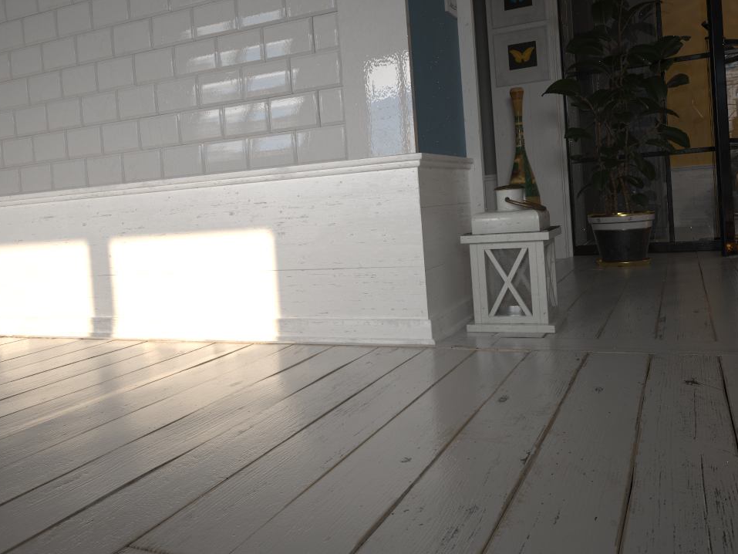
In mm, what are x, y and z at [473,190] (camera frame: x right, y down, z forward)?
(400, -331, 2611)

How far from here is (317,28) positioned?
7.08 ft

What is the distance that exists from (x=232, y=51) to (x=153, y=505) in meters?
1.65

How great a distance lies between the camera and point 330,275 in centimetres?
228

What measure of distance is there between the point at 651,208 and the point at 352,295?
9.53 feet

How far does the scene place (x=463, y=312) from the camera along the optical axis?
8.02ft

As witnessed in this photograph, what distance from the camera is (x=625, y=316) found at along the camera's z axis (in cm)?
238

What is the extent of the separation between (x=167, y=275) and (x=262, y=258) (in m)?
0.43

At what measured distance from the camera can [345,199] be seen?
222cm

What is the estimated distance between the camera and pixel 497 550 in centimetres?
90

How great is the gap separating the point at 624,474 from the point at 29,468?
106 centimetres

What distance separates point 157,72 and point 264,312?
3.16 ft

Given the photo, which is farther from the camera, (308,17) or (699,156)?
(699,156)

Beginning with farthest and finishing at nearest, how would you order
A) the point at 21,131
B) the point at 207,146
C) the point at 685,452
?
the point at 21,131, the point at 207,146, the point at 685,452

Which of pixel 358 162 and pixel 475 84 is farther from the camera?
pixel 475 84

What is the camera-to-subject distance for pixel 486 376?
174 centimetres

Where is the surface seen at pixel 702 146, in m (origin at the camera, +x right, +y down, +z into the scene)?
(2.08, -0.81, 4.24)

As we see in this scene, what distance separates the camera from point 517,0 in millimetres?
4424

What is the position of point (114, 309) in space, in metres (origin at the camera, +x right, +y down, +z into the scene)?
(-1.01, 0.13, 2.70)

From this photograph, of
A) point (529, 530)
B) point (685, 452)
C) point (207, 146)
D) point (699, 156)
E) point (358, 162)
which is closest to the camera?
point (529, 530)

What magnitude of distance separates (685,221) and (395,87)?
2.99 metres

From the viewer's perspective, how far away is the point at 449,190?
7.85ft

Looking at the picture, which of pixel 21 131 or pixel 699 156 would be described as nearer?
pixel 21 131
